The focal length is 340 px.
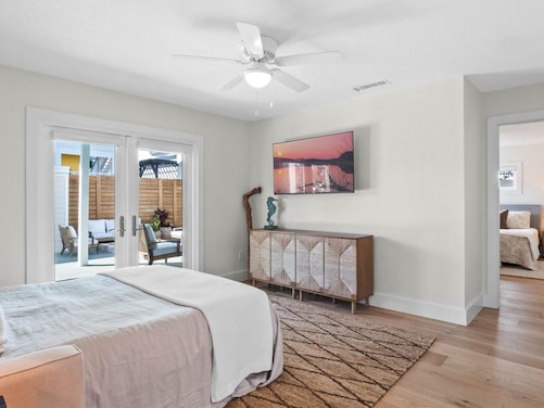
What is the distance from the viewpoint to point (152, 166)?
4.28 meters

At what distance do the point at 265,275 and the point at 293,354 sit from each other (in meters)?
1.84

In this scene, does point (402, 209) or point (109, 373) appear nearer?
point (109, 373)

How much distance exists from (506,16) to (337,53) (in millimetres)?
1150

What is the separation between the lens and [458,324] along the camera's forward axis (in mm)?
3420

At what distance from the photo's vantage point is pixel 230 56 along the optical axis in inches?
114

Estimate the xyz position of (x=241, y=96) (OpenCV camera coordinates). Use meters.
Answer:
(-0.36, -1.28, 4.02)

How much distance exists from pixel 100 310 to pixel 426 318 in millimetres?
3134

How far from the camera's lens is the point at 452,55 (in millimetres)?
2905

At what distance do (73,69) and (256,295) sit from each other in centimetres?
273

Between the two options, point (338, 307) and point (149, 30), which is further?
point (338, 307)

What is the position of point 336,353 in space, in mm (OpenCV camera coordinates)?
(519, 1211, 2819)

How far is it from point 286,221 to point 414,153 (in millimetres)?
2001

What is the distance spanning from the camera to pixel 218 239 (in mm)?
4963

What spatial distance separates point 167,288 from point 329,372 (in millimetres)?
1310

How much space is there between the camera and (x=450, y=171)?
3491 millimetres

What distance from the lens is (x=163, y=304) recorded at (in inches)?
83.1

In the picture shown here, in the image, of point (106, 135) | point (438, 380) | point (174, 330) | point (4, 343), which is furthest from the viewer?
point (106, 135)

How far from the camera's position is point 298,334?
320 cm

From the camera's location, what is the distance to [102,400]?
1565 millimetres

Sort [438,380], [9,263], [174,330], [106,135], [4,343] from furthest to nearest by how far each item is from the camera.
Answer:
[106,135] > [9,263] > [438,380] > [174,330] > [4,343]

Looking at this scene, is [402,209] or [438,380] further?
[402,209]

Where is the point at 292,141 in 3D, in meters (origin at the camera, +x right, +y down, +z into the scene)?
(0.28, -0.86, 4.67)
